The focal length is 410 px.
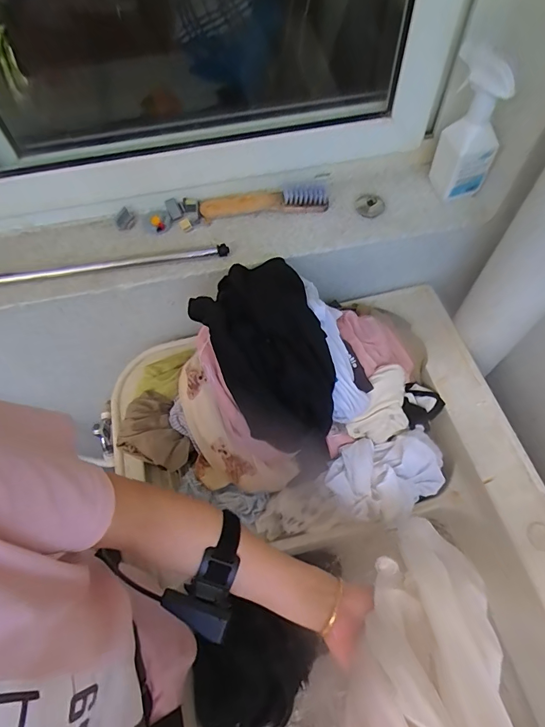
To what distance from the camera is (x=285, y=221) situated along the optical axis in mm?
647

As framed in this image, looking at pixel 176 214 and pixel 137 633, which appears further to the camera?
pixel 176 214

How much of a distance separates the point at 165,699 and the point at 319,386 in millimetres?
364

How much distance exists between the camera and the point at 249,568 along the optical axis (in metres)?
0.417

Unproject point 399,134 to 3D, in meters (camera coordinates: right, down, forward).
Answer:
(0.196, -0.354, 0.633)

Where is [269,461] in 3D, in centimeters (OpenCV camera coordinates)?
(-0.5, 13.9, 57.3)

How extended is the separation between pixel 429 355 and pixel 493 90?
0.370 metres

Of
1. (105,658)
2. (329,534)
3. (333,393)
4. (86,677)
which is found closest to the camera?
(86,677)

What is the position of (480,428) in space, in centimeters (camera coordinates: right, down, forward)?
(31.7, 9.8, 62.1)

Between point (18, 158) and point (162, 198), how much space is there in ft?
0.639

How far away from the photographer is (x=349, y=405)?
0.565 m

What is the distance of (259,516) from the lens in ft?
2.011

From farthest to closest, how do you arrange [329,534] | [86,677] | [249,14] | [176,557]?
[249,14]
[329,534]
[176,557]
[86,677]

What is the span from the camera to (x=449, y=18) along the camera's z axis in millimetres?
512

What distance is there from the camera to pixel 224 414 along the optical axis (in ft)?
1.815

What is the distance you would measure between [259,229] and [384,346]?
27.1 cm

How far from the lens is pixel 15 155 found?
0.554 meters

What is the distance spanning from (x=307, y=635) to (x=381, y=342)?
0.452 m

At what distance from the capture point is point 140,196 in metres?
0.614

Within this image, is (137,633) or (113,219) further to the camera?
(113,219)

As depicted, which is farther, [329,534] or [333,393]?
[329,534]

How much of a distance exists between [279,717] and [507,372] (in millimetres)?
679

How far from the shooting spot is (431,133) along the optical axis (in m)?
0.644
